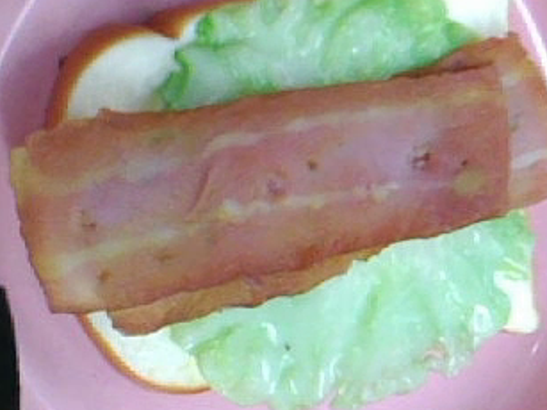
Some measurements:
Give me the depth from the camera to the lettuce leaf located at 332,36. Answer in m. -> About 0.22 m.
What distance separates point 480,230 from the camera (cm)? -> About 25 cm.
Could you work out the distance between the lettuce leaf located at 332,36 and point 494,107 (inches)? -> About 2 in.
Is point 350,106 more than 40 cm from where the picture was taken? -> No.
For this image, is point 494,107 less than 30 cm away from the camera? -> Yes.
